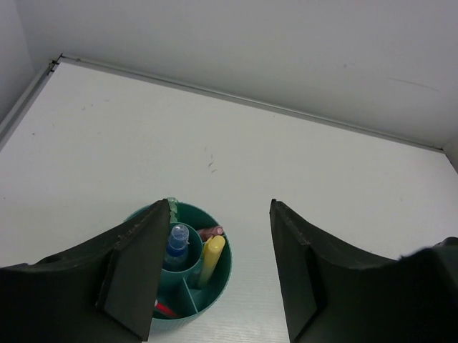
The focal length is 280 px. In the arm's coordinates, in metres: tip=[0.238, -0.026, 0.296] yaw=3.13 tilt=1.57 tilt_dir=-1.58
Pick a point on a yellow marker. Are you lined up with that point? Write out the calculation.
Yellow marker: pixel (212, 256)
Where the gripper would land if it went straight down: (164, 317)
Error right in the image ≈ 0.038 m
Error up in the image ≈ 0.047 m
Image right, in the arm's axes = (cos(yaw), sin(yaw)) = (cos(3.13), sin(3.13)) = (-1.000, 0.012)
Image up, in the arm's axes = (-sin(yaw), cos(yaw)) = (-0.012, -1.000)
Move = error right × image right + error up × image up = 0.038 × (-1.000, 0.012) + 0.047 × (-0.012, -1.000) = (-0.039, -0.047) m
New position = tip + move = (0.238, -0.026) + (-0.039, -0.047) = (0.199, -0.073) m
Length of the move = √((-0.039)² + (-0.047)²) = 0.061 m
Lined up (within 0.02 m)? 0.061 ≥ 0.02, so no
